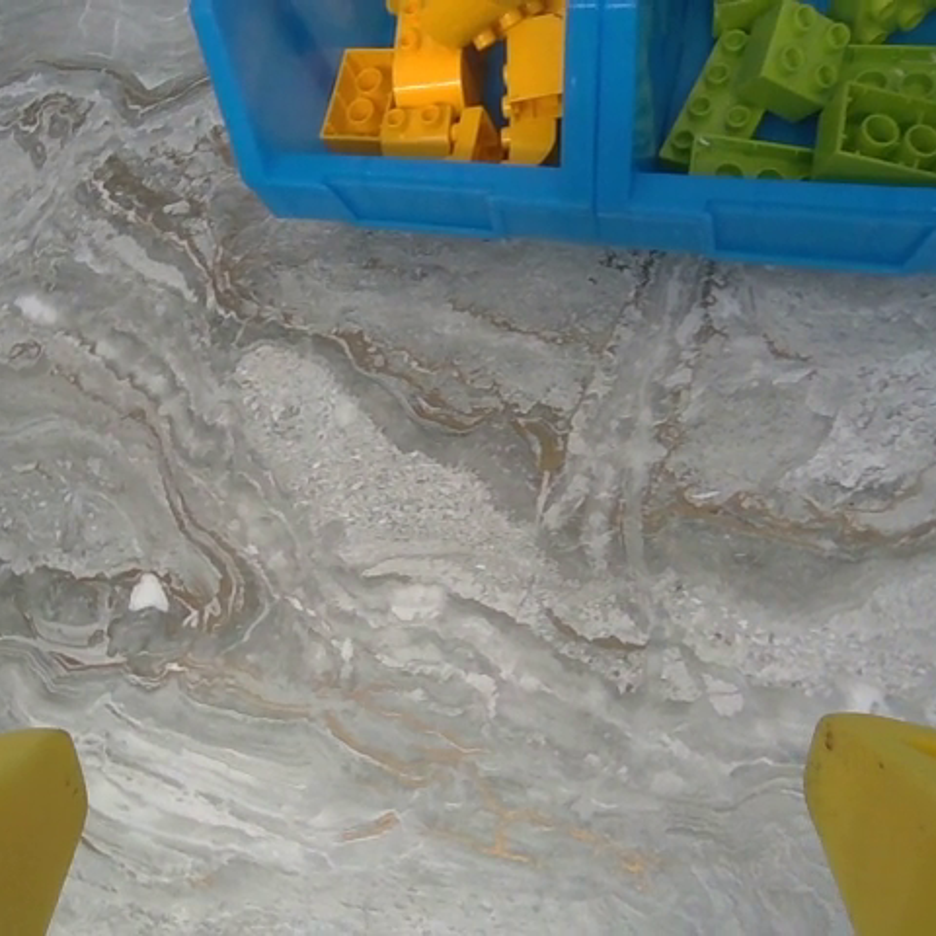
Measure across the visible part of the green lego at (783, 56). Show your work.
Real size ≈ 3.9 cm
Edges: (745, 43), (837, 76)
Apparent size = sqrt((837 - 745)^2 + (76 - 43)^2) = 98 px
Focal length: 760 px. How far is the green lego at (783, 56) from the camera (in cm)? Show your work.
Distance from the camera = focal length * real size / apparent size = 760 * 3.9 / 98 = 30.2 cm
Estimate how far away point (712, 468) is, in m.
0.301
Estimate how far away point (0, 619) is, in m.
0.380
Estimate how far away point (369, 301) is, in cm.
36.0
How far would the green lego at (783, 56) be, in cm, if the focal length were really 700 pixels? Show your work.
Distance from the camera = focal length * real size / apparent size = 700 * 3.9 / 98 = 27.9 cm
